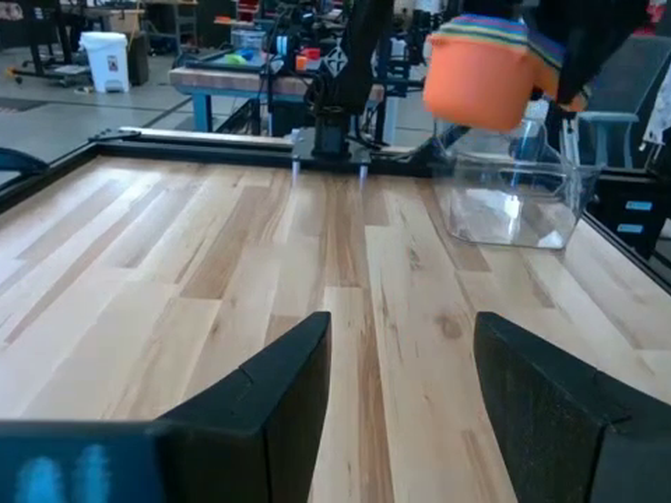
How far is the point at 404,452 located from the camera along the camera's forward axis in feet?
0.891

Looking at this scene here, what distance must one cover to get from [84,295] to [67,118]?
395.4 cm

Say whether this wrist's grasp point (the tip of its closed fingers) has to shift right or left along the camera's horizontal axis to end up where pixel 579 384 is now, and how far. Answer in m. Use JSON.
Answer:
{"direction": "right", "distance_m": 0.020}

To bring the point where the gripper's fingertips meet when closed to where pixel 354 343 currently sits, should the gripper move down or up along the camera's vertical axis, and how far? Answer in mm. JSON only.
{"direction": "down", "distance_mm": 53}

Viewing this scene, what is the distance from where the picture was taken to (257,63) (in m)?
1.822

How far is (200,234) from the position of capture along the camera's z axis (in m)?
0.519

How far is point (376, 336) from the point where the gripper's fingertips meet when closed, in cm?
26.7

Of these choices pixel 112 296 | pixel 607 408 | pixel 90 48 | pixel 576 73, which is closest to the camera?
pixel 607 408

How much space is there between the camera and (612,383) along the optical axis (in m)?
0.068

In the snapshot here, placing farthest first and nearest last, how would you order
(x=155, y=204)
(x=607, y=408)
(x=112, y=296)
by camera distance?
1. (x=155, y=204)
2. (x=112, y=296)
3. (x=607, y=408)

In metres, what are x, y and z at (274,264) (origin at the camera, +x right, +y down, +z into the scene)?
(-0.061, 0.014, 0.466)

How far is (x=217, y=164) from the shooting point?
0.742m

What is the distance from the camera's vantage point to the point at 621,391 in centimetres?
6.5

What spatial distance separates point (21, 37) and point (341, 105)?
5.092 meters

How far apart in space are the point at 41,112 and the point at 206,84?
110.26 inches

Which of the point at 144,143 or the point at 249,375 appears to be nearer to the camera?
the point at 249,375

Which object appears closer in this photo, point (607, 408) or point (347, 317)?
point (607, 408)

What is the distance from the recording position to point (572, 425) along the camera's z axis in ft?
0.210

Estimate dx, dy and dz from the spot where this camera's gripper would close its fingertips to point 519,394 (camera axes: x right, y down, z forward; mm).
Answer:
(16, 6, -28)

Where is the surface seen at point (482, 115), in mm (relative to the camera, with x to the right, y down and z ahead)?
(107, -99, 323)

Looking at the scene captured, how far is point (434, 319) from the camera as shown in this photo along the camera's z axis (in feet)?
1.293

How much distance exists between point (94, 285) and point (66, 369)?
0.364ft

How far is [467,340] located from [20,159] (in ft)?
1.883

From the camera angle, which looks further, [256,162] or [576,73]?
[256,162]

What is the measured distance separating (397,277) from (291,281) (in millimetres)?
106

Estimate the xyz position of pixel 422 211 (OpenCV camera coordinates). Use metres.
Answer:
(0.120, -0.054, 0.613)

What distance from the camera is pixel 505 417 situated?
0.286 feet
